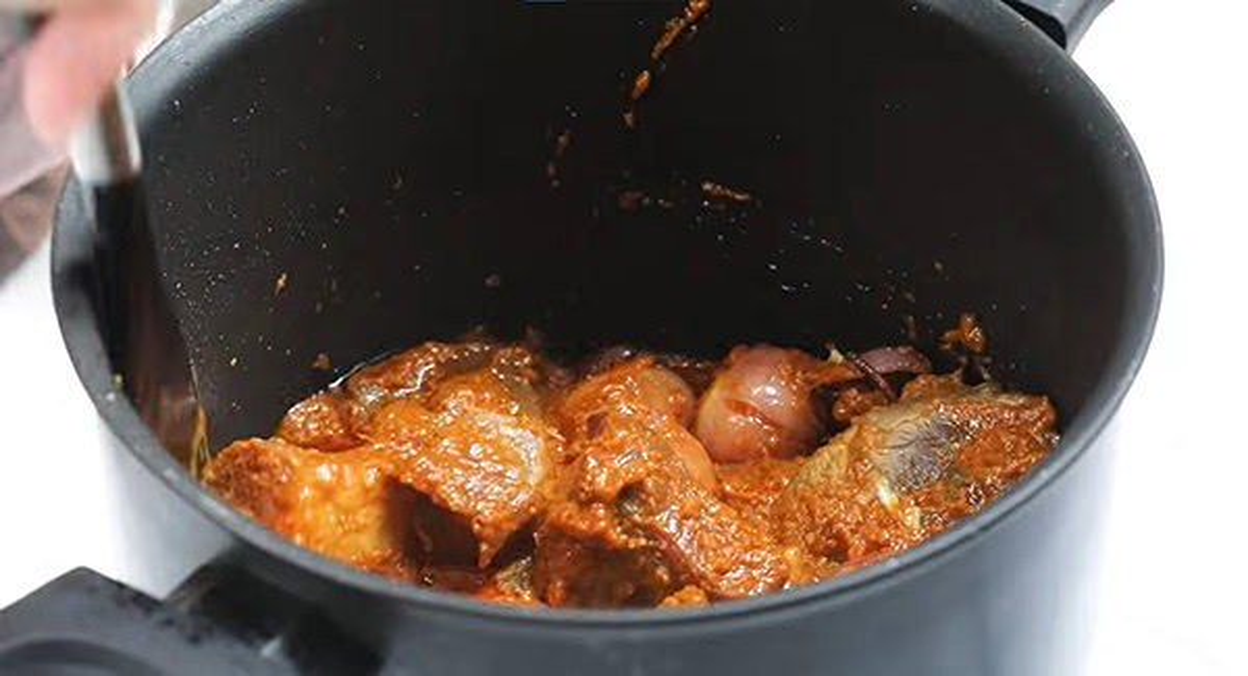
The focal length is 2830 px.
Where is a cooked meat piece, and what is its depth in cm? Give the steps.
Pixel: (914, 469)
Endpoints: (778, 531), (1049, 404)
Size in the image = √((1049 − 778)² + (531 − 404)²) = 299 px
True size ≈ 6.4 cm
Depth = focal length × true size ÷ size in the image = 2830 × 6.4 ÷ 299 = 60.6 cm
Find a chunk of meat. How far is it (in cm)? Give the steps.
Pixel: (417, 454)
Endpoints: (217, 491), (558, 437)
Size in the image = √((558 − 217)² + (491 − 437)²) = 345 px
True size ≈ 7.3 cm
Depth = focal length × true size ÷ size in the image = 2830 × 7.3 ÷ 345 = 59.9 cm
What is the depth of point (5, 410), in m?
0.686
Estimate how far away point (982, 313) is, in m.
0.627
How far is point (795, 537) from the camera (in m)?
0.605
